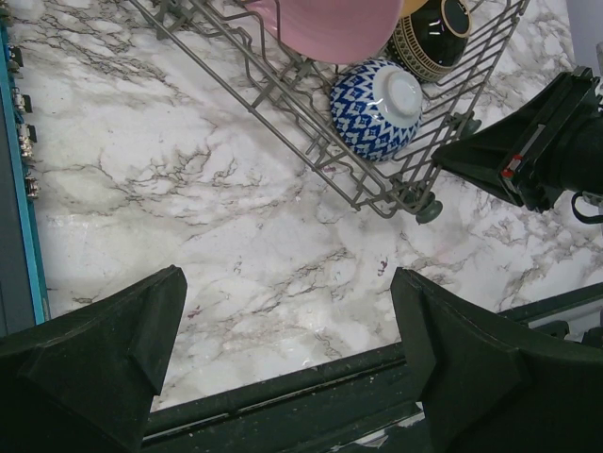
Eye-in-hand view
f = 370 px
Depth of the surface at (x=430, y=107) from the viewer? 49.7 centimeters.
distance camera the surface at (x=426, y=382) 11.5 centimeters.
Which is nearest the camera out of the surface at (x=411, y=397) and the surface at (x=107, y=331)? The surface at (x=107, y=331).
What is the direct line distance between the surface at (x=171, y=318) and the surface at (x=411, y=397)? 38.6 centimeters.
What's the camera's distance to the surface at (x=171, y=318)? 13.9 centimeters.
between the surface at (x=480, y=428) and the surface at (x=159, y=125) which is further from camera The surface at (x=159, y=125).
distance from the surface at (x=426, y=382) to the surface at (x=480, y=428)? 3.4 centimeters.
